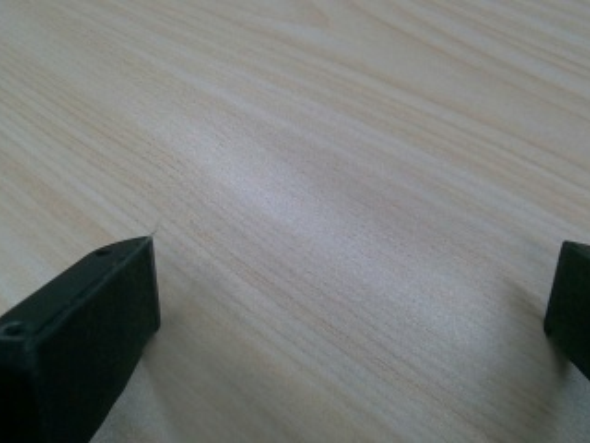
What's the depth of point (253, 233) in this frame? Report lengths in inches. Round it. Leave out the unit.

4

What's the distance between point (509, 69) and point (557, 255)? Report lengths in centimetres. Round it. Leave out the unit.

7

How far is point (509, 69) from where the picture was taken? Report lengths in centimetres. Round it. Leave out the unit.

13

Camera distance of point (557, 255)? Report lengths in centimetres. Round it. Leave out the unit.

10

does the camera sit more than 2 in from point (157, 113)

yes

